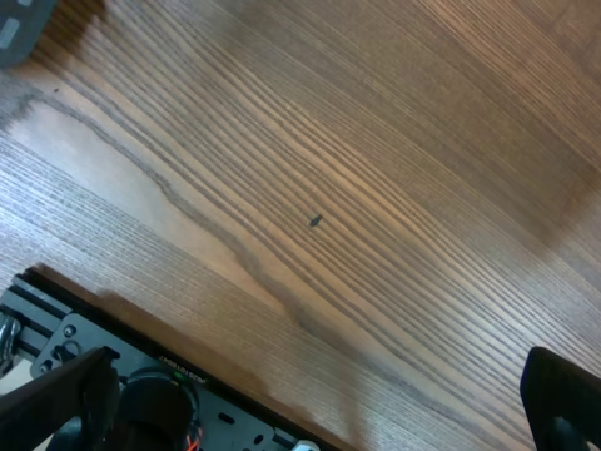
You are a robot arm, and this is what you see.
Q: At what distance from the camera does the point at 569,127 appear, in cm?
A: About 33.5 cm from the camera.
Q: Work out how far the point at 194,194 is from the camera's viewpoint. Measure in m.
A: It's about 0.336 m away.
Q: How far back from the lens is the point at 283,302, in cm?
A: Around 35.8 cm.
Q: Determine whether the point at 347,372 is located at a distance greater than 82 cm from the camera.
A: no
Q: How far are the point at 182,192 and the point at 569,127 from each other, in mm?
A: ~331 mm
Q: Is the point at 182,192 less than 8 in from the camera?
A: no
